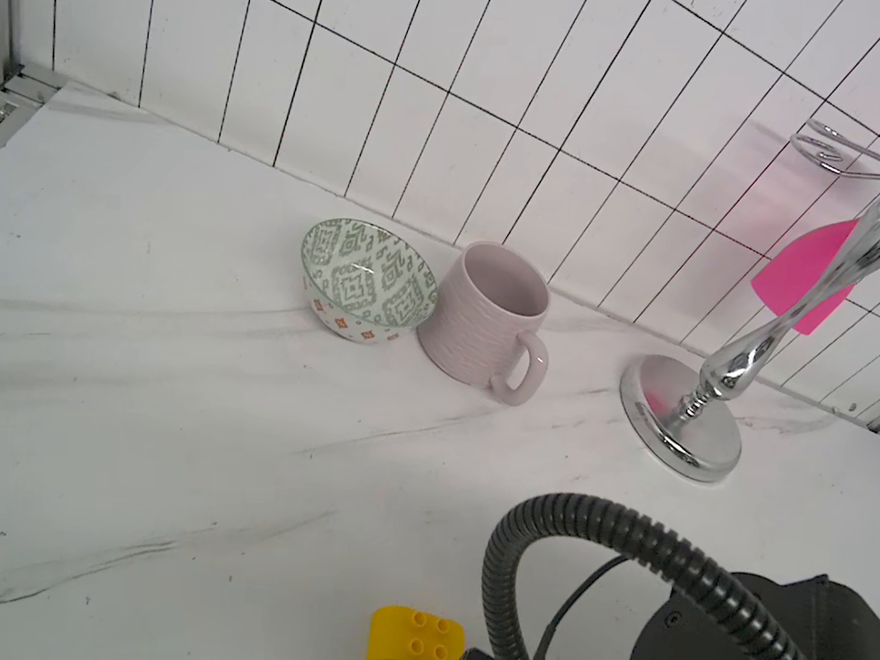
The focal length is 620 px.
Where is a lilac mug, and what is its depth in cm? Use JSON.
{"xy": [484, 321], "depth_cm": 50.6}
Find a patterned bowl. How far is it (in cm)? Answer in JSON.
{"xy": [367, 275], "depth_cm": 53.5}
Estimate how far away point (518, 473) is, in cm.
52.1
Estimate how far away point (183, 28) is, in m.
0.56
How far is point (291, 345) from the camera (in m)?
0.48
